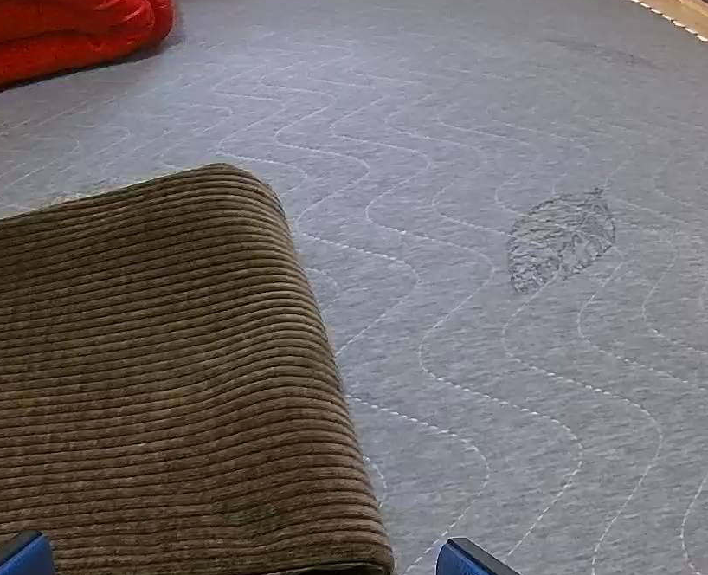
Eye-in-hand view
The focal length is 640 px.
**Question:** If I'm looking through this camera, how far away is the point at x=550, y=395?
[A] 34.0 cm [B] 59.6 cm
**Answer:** A

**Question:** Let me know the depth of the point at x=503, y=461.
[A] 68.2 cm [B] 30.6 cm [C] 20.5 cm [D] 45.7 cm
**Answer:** B

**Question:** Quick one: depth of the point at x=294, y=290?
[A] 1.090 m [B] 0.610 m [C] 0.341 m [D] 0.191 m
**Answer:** C

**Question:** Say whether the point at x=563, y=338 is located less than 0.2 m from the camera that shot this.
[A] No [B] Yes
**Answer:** A

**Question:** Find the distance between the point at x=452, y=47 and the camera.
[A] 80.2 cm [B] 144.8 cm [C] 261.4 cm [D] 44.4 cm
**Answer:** A

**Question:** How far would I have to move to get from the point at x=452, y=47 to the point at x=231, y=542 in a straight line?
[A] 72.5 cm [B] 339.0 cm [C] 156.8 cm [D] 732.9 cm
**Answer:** A

